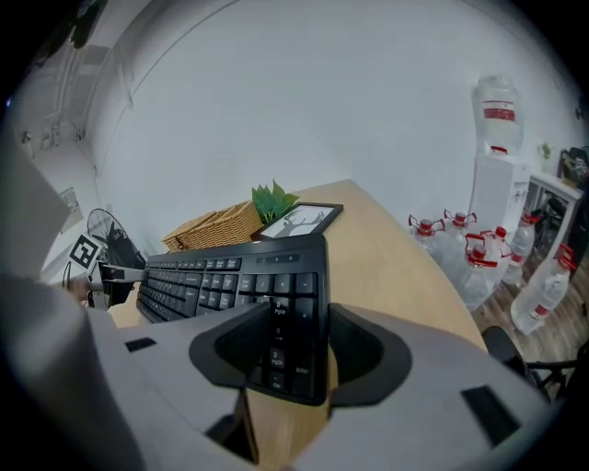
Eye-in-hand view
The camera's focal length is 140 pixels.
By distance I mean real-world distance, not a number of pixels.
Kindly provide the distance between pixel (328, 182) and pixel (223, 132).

0.623 metres

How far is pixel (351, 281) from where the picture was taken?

0.169 metres

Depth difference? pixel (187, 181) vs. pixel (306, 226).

0.461 metres

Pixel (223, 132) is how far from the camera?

0.589 metres

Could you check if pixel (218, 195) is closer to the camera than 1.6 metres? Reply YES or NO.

YES

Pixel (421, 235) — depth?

0.547 metres

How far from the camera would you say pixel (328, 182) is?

0.672 metres

